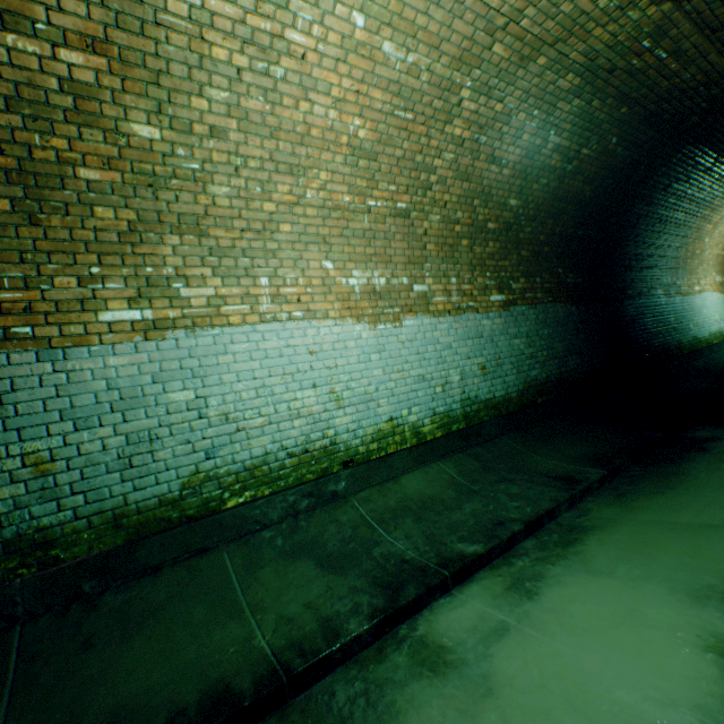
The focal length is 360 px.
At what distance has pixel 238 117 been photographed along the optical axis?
3223 millimetres

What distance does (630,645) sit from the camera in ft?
6.15

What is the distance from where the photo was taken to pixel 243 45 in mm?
2941

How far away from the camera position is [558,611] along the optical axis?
2.21m

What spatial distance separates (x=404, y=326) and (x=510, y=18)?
126 inches

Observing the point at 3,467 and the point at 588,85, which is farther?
the point at 588,85

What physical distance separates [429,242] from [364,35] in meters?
2.32

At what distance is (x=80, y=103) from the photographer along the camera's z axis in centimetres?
267

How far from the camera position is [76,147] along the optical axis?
2.75m

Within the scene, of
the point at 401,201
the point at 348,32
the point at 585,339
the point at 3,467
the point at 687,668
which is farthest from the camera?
the point at 585,339

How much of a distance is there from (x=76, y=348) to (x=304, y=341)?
193 centimetres

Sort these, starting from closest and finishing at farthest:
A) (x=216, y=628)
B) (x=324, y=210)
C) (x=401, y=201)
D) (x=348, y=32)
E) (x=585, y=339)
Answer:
(x=216, y=628), (x=348, y=32), (x=324, y=210), (x=401, y=201), (x=585, y=339)

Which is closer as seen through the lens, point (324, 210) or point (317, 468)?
point (317, 468)

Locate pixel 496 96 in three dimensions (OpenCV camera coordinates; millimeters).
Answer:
(1603, -3172, 4328)

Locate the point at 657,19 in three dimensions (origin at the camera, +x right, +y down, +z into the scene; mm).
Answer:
(3101, -3587, 3795)

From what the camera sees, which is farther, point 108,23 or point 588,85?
point 588,85

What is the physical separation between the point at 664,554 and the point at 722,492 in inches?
53.6

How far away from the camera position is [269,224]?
12.1ft

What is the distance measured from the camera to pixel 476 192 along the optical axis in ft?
17.0

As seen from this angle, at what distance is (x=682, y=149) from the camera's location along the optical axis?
22.6 feet

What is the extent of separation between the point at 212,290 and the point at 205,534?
2.16m

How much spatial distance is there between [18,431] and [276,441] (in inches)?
75.2

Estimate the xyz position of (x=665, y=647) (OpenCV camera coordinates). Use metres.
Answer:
(1.53, 1.44, 1.82)
